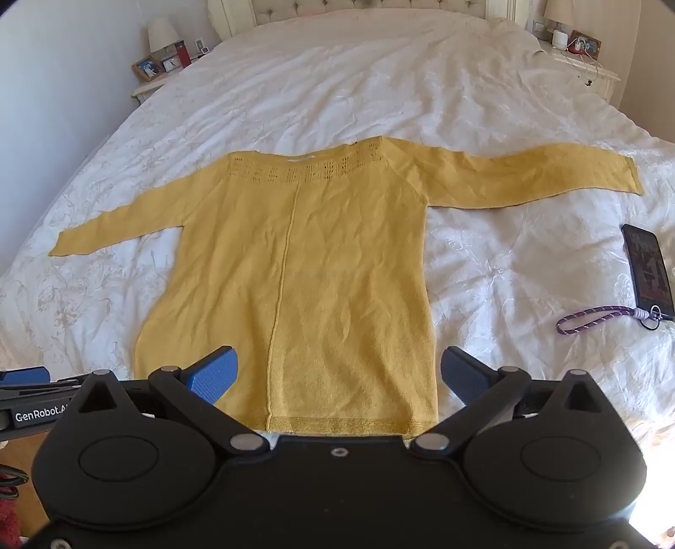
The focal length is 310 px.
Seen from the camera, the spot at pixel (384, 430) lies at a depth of 12 inches.
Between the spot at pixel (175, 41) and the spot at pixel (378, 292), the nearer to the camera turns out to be the spot at pixel (378, 292).
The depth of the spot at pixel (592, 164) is 14 inches.
